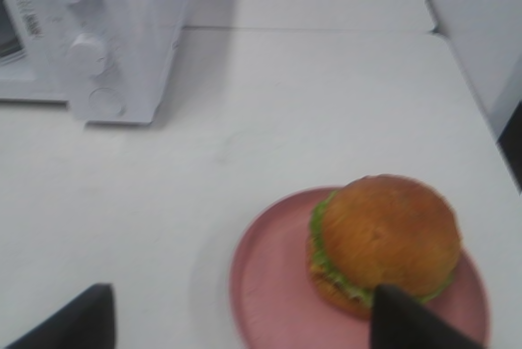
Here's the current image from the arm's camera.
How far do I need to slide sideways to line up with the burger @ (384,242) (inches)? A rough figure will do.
Right 4 inches
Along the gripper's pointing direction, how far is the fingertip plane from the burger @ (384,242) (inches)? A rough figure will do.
About 7 inches
